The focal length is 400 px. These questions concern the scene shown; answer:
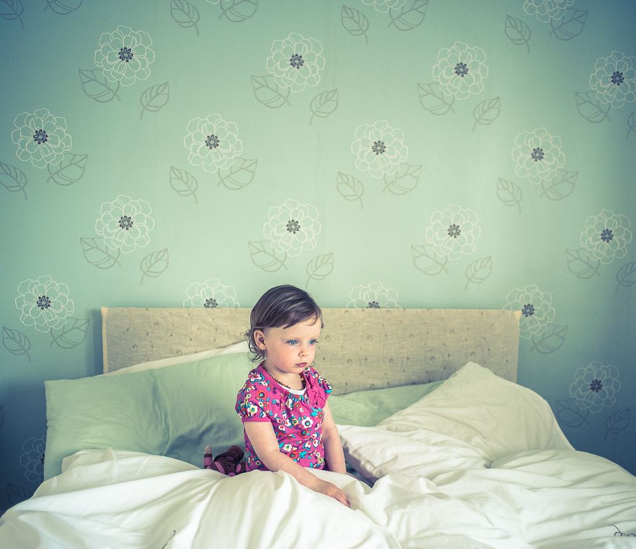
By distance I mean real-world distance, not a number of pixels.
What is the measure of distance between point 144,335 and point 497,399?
1.31 m

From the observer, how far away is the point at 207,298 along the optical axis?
1658 millimetres

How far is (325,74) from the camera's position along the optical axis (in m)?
1.66

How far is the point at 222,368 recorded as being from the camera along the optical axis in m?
1.45

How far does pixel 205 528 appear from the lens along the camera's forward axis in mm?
724

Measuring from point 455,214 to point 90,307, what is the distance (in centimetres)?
158

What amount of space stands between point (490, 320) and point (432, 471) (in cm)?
89

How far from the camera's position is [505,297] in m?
1.81

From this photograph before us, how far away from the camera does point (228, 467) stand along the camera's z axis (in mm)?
1120

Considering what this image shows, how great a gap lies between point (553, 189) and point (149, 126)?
1753 millimetres

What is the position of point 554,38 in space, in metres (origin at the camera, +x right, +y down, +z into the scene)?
(1.04, -1.04, 1.75)

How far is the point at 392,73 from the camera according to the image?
1.69 metres

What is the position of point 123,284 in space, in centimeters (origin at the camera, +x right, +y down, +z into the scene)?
(-79, 4, 163)

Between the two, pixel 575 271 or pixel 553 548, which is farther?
pixel 575 271

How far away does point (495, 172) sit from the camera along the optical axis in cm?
176

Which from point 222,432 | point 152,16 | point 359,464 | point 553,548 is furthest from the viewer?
point 152,16

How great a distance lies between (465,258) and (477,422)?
75 centimetres

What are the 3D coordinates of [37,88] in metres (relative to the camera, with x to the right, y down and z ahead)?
(-1.11, -0.73, 1.57)

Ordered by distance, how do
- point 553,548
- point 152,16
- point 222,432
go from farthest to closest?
1. point 152,16
2. point 222,432
3. point 553,548

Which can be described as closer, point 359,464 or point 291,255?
point 359,464

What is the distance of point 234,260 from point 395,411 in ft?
2.83

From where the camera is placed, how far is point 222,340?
1.60m
